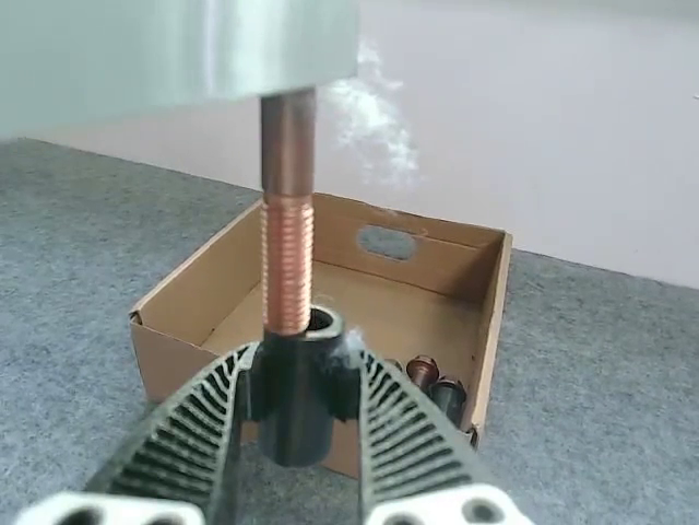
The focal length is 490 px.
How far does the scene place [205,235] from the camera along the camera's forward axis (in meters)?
0.469

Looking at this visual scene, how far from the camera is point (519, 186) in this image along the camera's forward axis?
449 mm

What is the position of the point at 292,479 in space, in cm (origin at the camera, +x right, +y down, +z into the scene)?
(-2.6, 11.6, 25.8)

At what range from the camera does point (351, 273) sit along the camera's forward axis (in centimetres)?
42.3

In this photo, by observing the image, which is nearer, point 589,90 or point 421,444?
point 421,444

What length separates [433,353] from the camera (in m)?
0.345

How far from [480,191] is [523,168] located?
0.044m

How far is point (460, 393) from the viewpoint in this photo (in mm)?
291

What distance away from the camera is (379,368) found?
0.111 metres

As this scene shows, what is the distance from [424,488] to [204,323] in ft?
0.918

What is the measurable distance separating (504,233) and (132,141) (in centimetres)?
45.7

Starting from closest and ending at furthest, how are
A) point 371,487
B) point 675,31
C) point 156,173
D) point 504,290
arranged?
1. point 371,487
2. point 504,290
3. point 675,31
4. point 156,173

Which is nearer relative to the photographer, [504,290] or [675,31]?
[504,290]

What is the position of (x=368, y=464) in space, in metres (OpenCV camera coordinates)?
(0.005, 0.036, 0.085)

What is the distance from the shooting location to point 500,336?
0.365m

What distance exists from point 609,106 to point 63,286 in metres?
0.451

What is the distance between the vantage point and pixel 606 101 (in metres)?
0.391

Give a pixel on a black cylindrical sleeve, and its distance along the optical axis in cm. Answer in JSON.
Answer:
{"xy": [294, 422], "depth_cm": 11.3}
